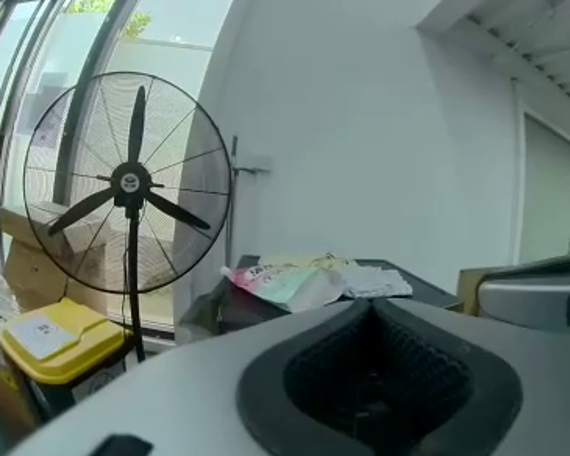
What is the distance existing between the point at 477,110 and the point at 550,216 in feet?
5.932

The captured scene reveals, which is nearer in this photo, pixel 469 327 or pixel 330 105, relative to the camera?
pixel 469 327

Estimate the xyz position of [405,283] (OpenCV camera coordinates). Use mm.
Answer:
(324, 167, 601)

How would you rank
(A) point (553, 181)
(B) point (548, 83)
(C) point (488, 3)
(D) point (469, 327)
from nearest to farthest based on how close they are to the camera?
(D) point (469, 327) → (C) point (488, 3) → (B) point (548, 83) → (A) point (553, 181)

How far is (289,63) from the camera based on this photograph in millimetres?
1058

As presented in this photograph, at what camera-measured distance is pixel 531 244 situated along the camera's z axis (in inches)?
61.21

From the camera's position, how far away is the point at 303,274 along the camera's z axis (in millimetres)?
513

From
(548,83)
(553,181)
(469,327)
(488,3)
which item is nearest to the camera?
(469,327)

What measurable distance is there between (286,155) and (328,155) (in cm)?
21.3

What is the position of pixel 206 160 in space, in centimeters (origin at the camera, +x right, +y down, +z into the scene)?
(-33.2, -27.0, 98.4)

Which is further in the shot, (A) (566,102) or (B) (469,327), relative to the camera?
(A) (566,102)

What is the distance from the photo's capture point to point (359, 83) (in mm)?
1096

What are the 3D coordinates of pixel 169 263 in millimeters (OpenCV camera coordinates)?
(-449, 140, 943)

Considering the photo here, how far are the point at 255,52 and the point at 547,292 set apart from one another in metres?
1.372

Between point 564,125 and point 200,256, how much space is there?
375.5 centimetres

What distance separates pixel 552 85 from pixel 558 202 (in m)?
1.434

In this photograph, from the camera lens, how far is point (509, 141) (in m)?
1.237

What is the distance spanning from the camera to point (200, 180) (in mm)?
998

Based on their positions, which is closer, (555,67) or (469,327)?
(469,327)

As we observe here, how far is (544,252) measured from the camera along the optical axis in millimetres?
1596

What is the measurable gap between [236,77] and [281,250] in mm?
879

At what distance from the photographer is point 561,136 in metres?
1.446

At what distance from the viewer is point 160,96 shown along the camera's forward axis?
809 millimetres
